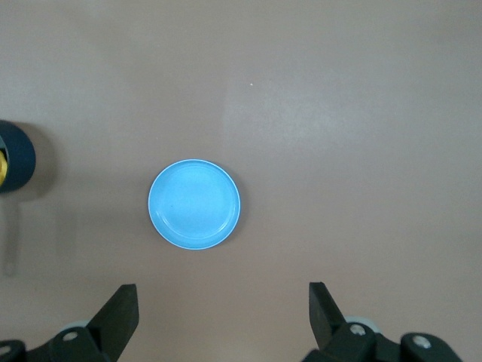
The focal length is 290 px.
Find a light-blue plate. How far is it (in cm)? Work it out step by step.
Location: (194, 203)
Edges: (148, 204), (239, 204)
Span in the image = 239 − 148 = 91 px
Physical span ≈ 19.9 cm
Depth = focal length × physical span / span in the image = 290 × 19.9 / 91 = 63.4 cm
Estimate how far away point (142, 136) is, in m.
0.629
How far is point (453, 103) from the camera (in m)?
0.614
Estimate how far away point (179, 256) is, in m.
0.663
